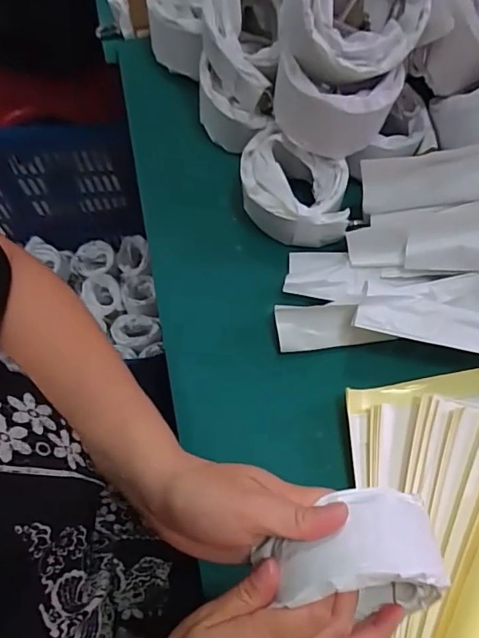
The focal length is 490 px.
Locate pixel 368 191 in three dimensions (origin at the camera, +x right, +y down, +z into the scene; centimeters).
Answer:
(11.7, -10.2, 45.4)

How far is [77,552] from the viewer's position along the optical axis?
25.1cm

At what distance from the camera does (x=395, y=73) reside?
433mm

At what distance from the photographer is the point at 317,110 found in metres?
0.440

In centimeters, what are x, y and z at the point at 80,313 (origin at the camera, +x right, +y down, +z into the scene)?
(-10.5, 0.4, 35.3)

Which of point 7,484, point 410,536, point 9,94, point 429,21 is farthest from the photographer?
point 9,94

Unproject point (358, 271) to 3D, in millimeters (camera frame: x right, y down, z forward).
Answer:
(109, -34, 444)

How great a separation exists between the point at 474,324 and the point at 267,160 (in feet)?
0.757

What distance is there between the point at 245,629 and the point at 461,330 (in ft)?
0.930

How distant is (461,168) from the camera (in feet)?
1.380

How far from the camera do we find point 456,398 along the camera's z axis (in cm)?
39.5

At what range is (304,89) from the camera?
432 millimetres

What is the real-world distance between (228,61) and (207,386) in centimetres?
27.9

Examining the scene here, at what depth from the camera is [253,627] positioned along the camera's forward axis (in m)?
0.227

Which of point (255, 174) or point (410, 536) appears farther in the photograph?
point (255, 174)

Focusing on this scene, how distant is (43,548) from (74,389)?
0.105 meters

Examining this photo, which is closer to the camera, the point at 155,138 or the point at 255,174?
the point at 255,174

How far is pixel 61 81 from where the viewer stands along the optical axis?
3.414ft

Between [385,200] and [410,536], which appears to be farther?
[385,200]

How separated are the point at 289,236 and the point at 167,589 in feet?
1.155

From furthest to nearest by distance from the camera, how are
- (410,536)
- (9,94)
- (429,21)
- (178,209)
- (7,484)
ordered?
(9,94), (178,209), (429,21), (7,484), (410,536)

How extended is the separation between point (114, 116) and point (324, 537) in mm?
969

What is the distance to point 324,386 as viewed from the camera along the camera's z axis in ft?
1.364
